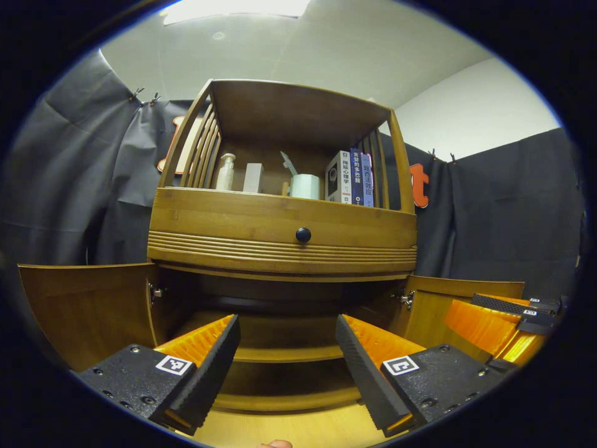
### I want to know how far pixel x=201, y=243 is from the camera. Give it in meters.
About 0.295 meters.

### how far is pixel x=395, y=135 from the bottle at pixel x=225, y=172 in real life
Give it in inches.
Straight line: 20.9 inches.

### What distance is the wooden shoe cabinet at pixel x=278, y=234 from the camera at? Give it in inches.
That's 12.7 inches.

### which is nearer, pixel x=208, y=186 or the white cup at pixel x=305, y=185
The white cup at pixel x=305, y=185 is nearer.

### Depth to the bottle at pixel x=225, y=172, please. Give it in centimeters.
I'd estimate 57.1 centimeters.

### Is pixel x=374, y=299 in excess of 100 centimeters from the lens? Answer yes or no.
no

